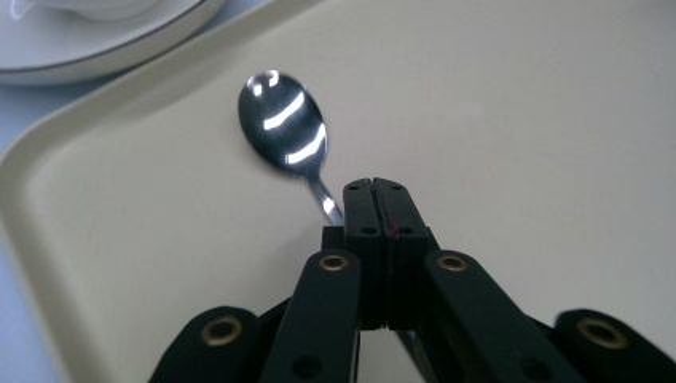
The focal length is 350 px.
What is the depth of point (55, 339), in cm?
11.7
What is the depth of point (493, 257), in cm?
13.7
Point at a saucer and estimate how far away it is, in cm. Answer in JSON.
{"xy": [64, 48], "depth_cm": 19.2}
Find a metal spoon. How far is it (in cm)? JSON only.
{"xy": [279, 115], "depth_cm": 16.2}
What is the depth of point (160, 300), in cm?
13.1
